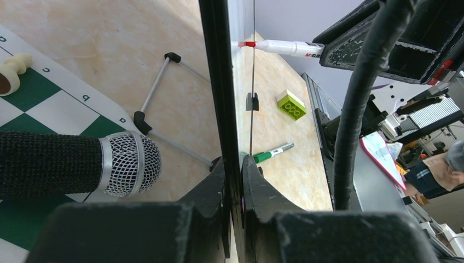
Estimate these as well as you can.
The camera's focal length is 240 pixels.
Query: Once the image is turned upside down by a half-turn rotation, is the microphone near x=53, y=164 on the left or right of the red-tipped whiteboard marker near x=297, y=49?
Result: right
Query: Which side of the photo, bottom or top, should a crop start from so that the red-tipped whiteboard marker near x=297, y=49 disappears before the microphone near x=53, y=164?
Result: top
Query: When the pawn near x=15, y=65 is pulled away from the red-tipped whiteboard marker near x=297, y=49, which side of the pawn near x=15, y=65 goes last, left or right?
Result: right
Query: Suppose the pawn near x=15, y=65 gets bumped rightward in the photo. Does that move it toward the centre?
Result: yes
Query: In normalised coordinates running from -1 at the left edge to +1 at the right edge, is the microphone near x=53, y=164's horizontal coordinate positive or negative?
Result: negative
